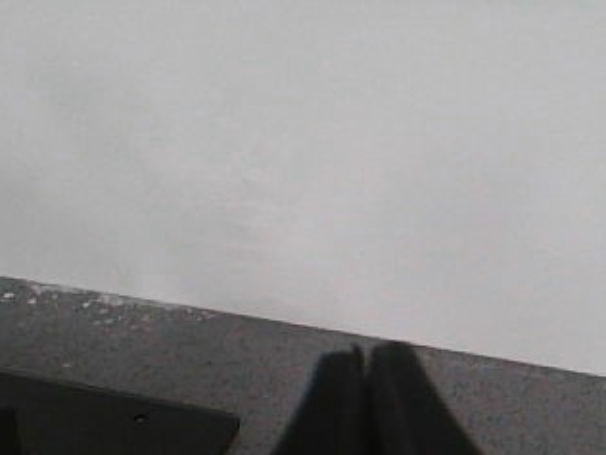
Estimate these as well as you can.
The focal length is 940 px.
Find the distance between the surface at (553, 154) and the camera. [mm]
Looks like 497 mm.

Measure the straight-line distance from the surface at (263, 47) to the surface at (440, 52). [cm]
About 10.1 cm, straight-line.

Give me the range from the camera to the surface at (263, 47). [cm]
Somewhere near 52.6 cm.

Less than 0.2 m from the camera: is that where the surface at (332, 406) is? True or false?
True

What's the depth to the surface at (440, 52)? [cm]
Close to 49.1 cm.

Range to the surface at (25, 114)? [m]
Looks like 0.604 m.

